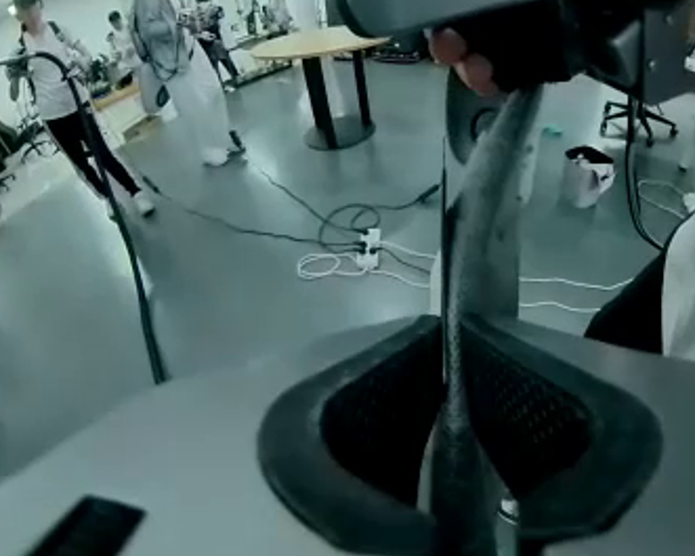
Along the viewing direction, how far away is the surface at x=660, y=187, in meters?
The depth is 1.276 m.

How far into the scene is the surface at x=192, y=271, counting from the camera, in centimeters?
It's roughly 169.6 cm from the lens.

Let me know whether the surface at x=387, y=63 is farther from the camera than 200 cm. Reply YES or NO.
YES.

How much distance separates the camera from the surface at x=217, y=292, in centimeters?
Roughly 156.6 cm from the viewpoint.

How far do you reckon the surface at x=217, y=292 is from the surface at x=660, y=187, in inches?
roughly 99.9 in

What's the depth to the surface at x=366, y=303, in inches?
The depth is 53.1 in.

